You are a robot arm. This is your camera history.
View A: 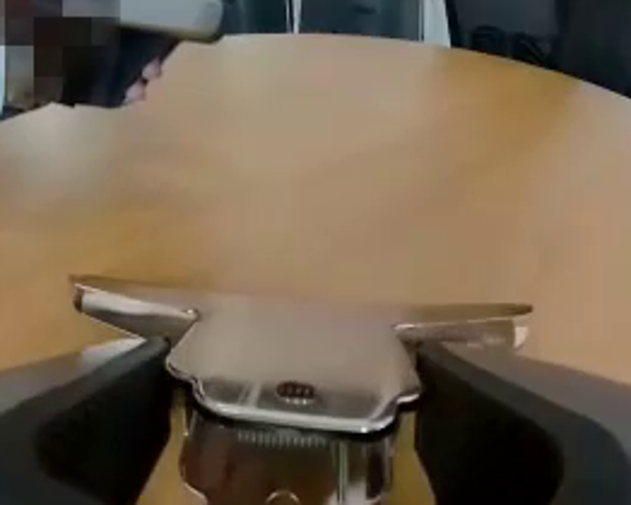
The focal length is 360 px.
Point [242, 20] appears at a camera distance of 190.3 cm.
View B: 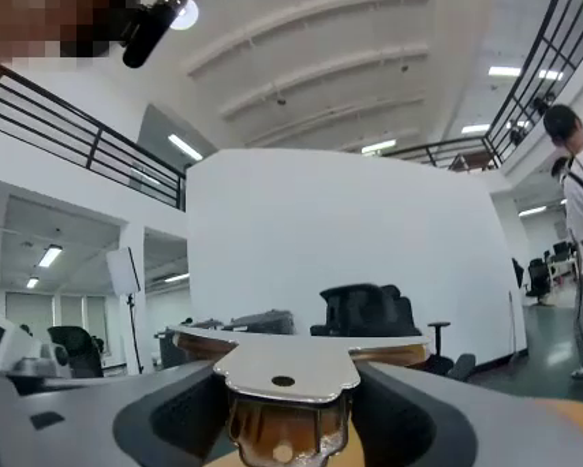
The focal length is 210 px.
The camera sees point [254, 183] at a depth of 277.8 cm.
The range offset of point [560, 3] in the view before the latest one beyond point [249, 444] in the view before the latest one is 42.1 cm.
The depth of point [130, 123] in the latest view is 268.4 cm.
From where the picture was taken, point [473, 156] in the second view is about 347.9 cm away.
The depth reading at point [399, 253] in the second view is 194.4 cm.
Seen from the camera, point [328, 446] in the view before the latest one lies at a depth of 8.4 cm.
